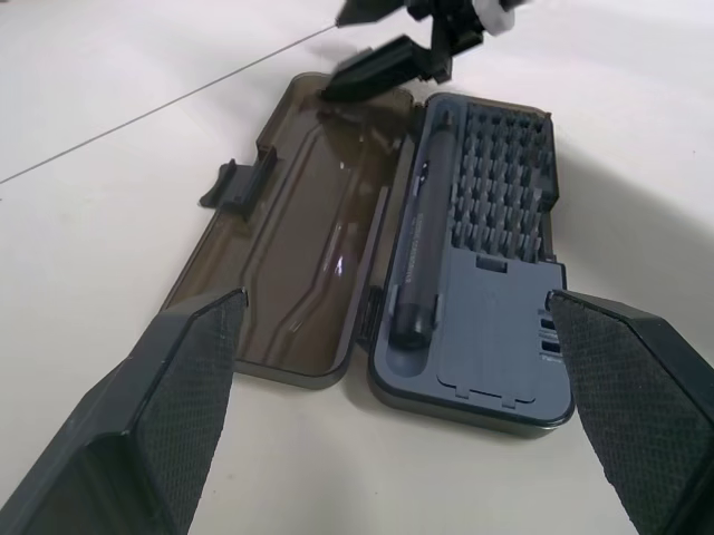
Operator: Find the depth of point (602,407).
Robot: 0.079 m
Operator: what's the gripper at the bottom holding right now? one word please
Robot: nothing
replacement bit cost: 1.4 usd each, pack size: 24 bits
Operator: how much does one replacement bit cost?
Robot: 1.4 usd
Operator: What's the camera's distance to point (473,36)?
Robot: 0.257 m
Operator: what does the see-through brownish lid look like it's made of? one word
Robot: plastic
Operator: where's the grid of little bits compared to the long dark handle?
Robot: the bits are next to the handle, on its right near the top of the case.
